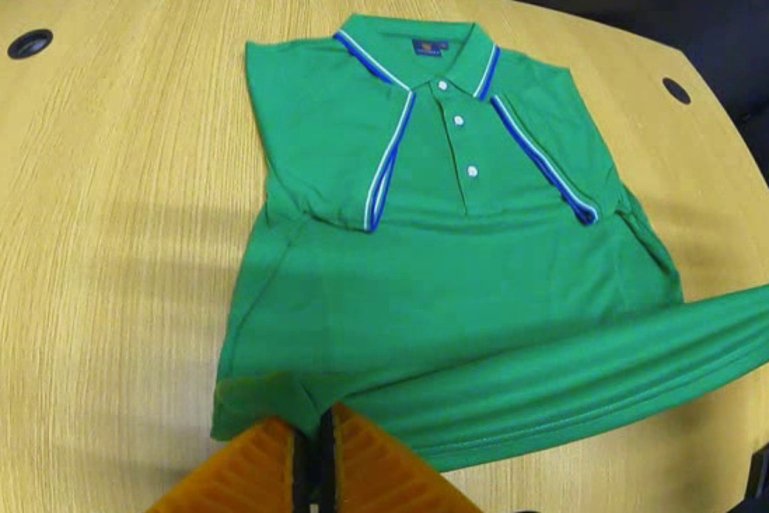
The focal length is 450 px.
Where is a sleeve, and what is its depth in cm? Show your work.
Pixel: (331, 117)
Edges: (258, 124), (397, 147)
Size in pixels = sqrt((397 - 258)^2 + (147 - 124)^2) = 141 px
Actual size ≈ 11.2 cm
Distance from the camera = focal length * actual size / size in pixels = 450 * 11.2 / 141 = 35.7 cm
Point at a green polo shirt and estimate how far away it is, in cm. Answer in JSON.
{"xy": [455, 278], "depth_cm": 29.0}
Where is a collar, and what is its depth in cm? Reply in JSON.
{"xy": [374, 37], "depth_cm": 40.6}
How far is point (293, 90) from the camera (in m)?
0.36
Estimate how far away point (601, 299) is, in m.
0.29
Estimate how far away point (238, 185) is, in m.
0.31
